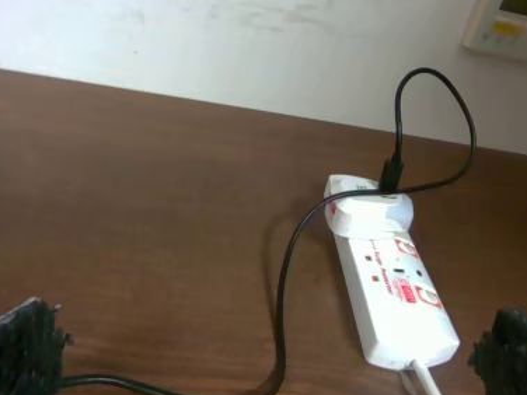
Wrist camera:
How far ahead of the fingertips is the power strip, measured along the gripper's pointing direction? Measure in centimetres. 15.7 cm.
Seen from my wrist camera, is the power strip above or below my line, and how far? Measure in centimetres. 15.7 cm down.
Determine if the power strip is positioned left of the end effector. No.
